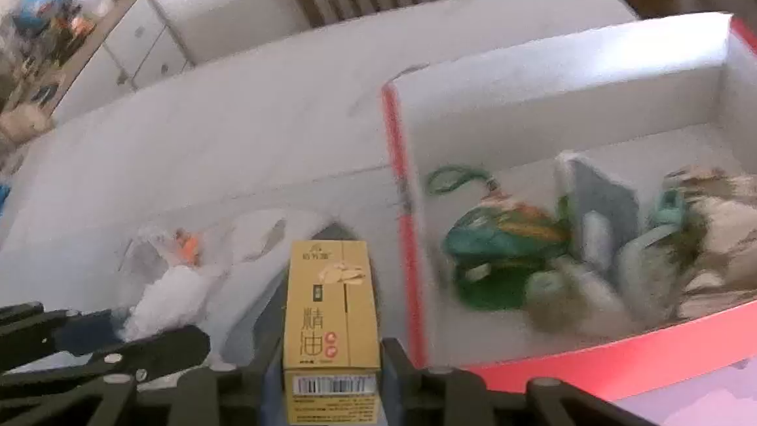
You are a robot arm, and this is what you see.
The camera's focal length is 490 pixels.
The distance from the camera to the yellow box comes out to 132 mm.
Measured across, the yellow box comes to 26 mm.
